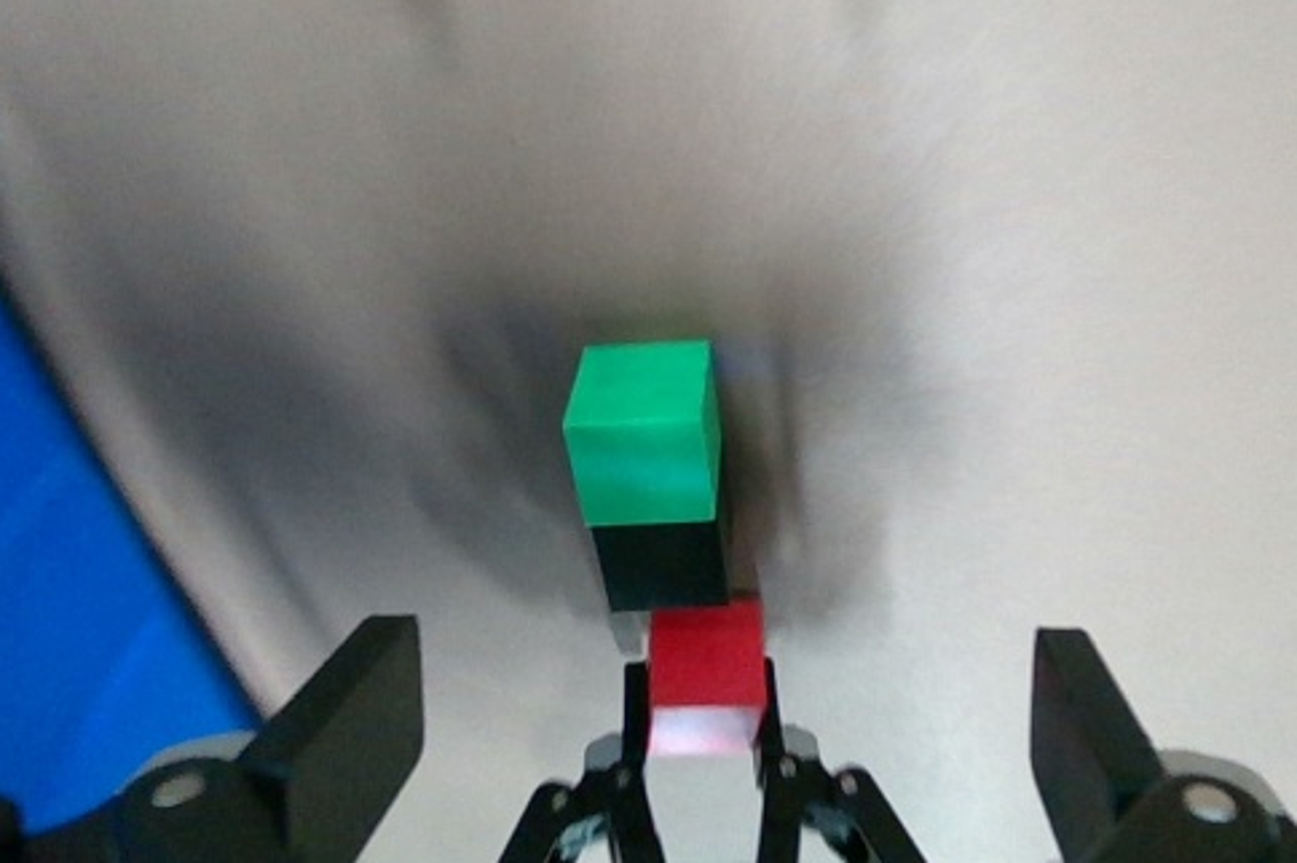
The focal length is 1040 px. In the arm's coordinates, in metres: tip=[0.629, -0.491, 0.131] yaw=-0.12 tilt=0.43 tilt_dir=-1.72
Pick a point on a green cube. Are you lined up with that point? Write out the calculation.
Green cube: at (639, 414)
Going straight down, the gripper lands at: (754, 325)
Error right in the picture ≈ -0.026 m
Error up in the picture ≈ -0.004 m
Picture right, in the arm's axes = (cos(yaw), sin(yaw)) = (cos(-0.12), sin(-0.12)) = (0.993, -0.120)
Picture up, in the arm's axes = (-sin(yaw), cos(yaw)) = (0.120, 0.993)
Move = error right × picture right + error up × picture up = -0.026 × (0.993, -0.120) + (-0.004) × (0.120, 0.993) = (-0.026, -0.001) m
Goal = tip + move = (0.629, -0.491) + (-0.026, -0.001) = (0.603, -0.492) m
Length of the move = √((-0.026)² + (-0.001)²) = 0.026 m
Lined up (within 0.02 m)? 0.026 ≥ 0.02, so no
